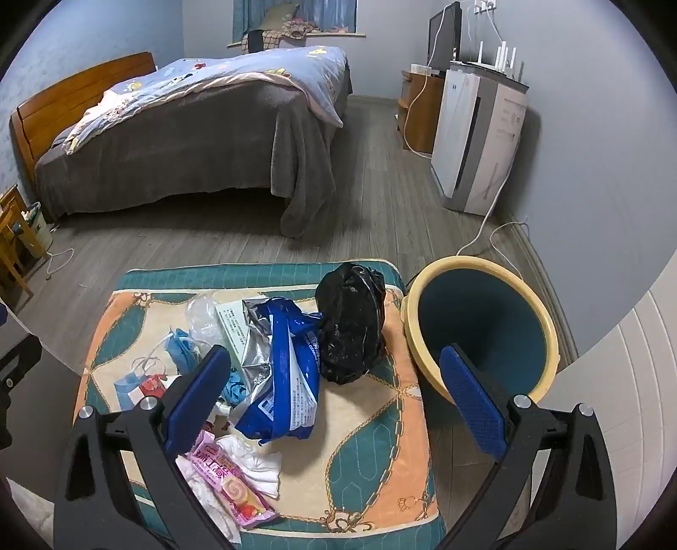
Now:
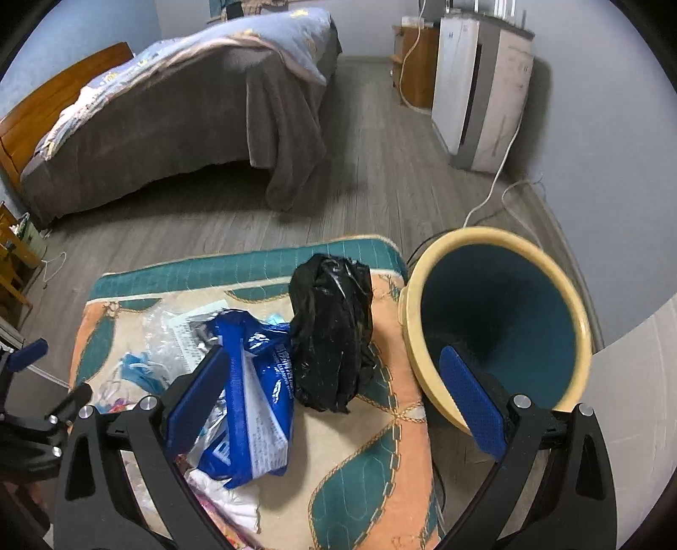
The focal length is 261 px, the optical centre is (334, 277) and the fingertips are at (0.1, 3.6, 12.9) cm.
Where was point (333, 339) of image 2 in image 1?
[358, 324]
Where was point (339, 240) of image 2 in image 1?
[353, 260]
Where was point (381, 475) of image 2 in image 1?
[388, 440]
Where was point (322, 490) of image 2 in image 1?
[338, 454]
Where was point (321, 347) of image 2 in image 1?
[345, 333]
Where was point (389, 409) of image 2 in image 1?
[394, 386]
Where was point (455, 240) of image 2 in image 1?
[446, 264]
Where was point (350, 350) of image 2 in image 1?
[373, 329]
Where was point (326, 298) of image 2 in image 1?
[353, 295]
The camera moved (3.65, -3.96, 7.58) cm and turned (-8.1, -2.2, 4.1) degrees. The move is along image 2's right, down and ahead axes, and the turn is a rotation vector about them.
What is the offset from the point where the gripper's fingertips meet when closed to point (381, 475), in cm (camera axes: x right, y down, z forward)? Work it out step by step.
In image 1: (388, 440)
Lens distortion: too large to triangulate
Depth ≈ 17.7 cm
Right of the camera ≈ 4.1 cm
Down from the camera ≈ 17.4 cm
From the fingertips = (right, down, depth) − fingertips = (4.1, 17.4, 17.7) − (0.1, 3.6, 12.9) = (4.0, 13.8, 4.8) cm
Between the fingers? no
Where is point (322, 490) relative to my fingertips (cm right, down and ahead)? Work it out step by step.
In image 1: (338, 454)
Lens distortion: too large to triangulate
Depth ≈ 17.3 cm
Right of the camera ≈ -1.1 cm
Down from the camera ≈ 19.0 cm
From the fingertips = (right, down, depth) − fingertips = (-1.1, 19.0, 17.3) − (0.1, 3.6, 12.9) = (-1.2, 15.4, 4.4) cm
Between the fingers? no
